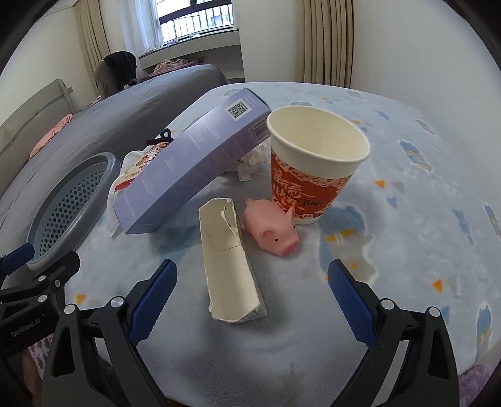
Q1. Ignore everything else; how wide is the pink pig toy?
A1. about 4.3 cm

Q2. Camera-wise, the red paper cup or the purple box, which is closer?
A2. the red paper cup

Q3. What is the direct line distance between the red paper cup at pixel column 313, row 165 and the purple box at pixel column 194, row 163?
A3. about 7.9 cm

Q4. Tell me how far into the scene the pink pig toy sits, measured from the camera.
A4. about 13.7 cm

